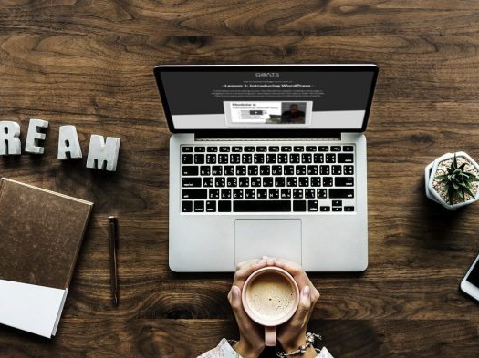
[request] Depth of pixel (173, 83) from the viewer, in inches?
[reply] 34.8 in, roughly.
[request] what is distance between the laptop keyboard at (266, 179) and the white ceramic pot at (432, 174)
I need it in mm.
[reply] Looks like 248 mm.
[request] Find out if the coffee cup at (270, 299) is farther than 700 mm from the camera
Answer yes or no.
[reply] yes
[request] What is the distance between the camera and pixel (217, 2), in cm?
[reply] Looks like 102.5 cm.
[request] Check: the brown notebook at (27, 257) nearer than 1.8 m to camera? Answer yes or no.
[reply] yes
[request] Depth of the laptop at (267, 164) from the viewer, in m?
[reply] Its depth is about 0.976 m.
